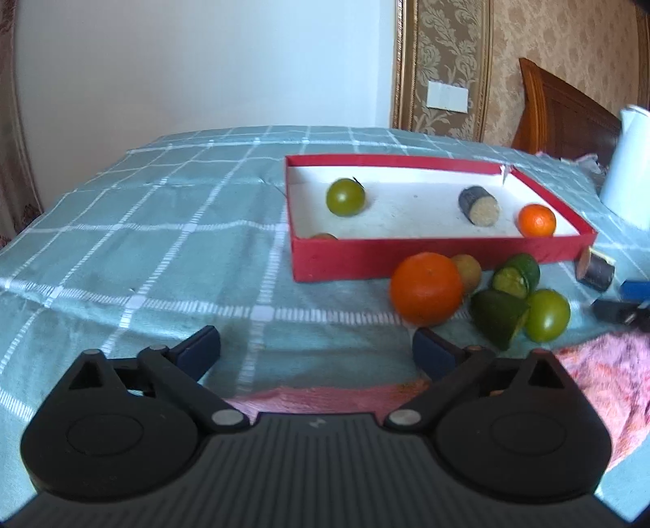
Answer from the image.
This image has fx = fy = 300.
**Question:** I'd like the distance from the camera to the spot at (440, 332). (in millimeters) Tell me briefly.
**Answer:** The range from the camera to the spot at (440, 332) is 163 millimetres.

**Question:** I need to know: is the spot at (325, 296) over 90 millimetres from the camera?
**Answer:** yep

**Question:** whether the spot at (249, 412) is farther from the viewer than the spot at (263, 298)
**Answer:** nope

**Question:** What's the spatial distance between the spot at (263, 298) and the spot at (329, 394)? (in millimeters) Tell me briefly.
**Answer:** The distance from the spot at (263, 298) to the spot at (329, 394) is 82 millimetres.

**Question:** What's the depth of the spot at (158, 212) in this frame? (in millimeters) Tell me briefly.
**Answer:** Measured from the camera, the spot at (158, 212) is 288 millimetres away.

